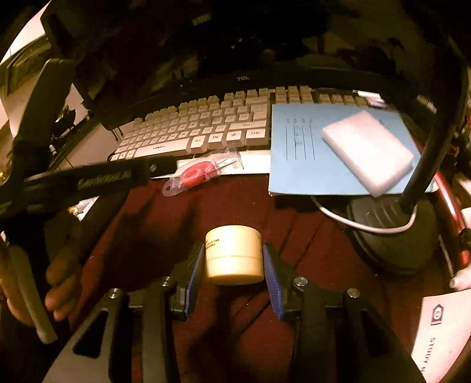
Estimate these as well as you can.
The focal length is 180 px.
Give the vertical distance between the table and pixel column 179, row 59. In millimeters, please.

132 millimetres

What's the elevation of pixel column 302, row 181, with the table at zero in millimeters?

23 millimetres

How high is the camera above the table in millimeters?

133 millimetres

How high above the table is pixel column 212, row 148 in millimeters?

19 millimetres

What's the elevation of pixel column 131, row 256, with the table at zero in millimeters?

0 millimetres

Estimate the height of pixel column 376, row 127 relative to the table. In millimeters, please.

50 millimetres

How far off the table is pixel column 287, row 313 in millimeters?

50 millimetres

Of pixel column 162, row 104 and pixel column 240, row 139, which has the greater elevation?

pixel column 162, row 104

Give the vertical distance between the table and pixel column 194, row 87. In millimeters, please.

75 millimetres

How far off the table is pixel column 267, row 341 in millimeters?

0 millimetres

